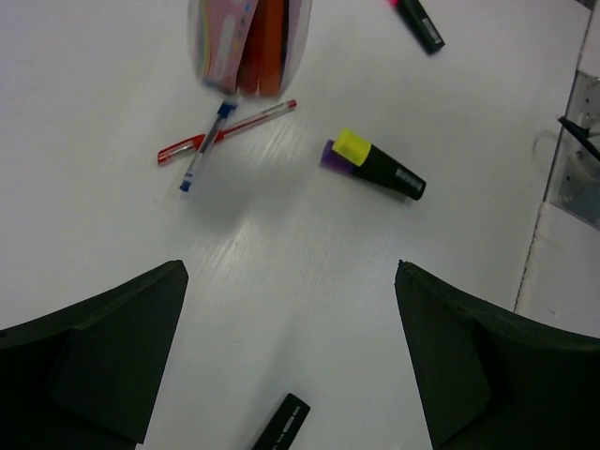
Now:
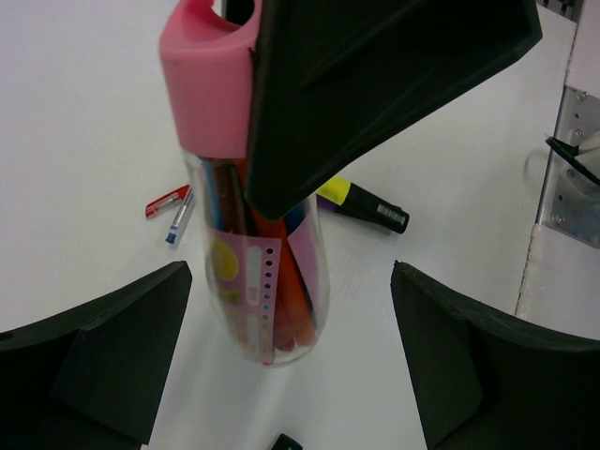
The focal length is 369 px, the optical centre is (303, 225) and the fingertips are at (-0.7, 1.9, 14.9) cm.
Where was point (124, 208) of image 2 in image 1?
[135, 153]
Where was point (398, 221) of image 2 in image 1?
[416, 187]
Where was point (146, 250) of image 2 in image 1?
[158, 200]
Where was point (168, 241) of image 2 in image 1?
[182, 189]
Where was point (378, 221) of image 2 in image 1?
[395, 186]
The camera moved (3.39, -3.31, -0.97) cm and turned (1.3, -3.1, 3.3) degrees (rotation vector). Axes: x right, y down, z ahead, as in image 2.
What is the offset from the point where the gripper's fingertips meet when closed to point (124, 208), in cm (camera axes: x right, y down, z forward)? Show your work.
Same point in image 1: (135, 153)
Lens distortion: small
With the camera's turn undone = (135, 153) rotated by (-1.3, 3.1, -3.3) degrees = (156, 172)
Disparity in y = 172 - 208 = -36 px
Pixels from centre = 172 - 225 = -53 px
Depth = (focal length * move down - pixels from centre * move ahead) / disparity = (369 * (-3.31) - (-53) * (-0.97)) / (-36) = (-1221.39 - 51.41) / (-36) = -1272.8 / (-36) = 35.4 cm
Right of the camera ~ -17.3 cm
Down from the camera ~ -1.6 cm
From the fingertips = (right, down, depth) - fingertips = (-17.3, -1.6, 35.4) - (-0.7, 1.9, 14.9) = (-16.6, -3.5, 20.5) cm
Between the fingers? no
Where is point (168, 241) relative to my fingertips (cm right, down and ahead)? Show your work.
Same point in image 1: (182, 189)
Lens distortion: small
With the camera's turn undone = (182, 189) rotated by (-1.3, 3.1, -3.3) degrees = (202, 204)
Disparity in y = 204 - 241 = -37 px
Pixels from centre = 204 - 225 = -21 px
Depth = (focal length * move down - pixels from centre * move ahead) / disparity = (369 * (-3.31) - (-21) * (-0.97)) / (-37) = (-1221.39 - 20.37) / (-37) = -1241.76 / (-37) = 33.6 cm
Right of the camera ~ -12.4 cm
Down from the camera ~ 1.4 cm
From the fingertips = (right, down, depth) - fingertips = (-12.4, 1.4, 33.6) - (-0.7, 1.9, 14.9) = (-11.7, -0.5, 18.7) cm
Between the fingers? no
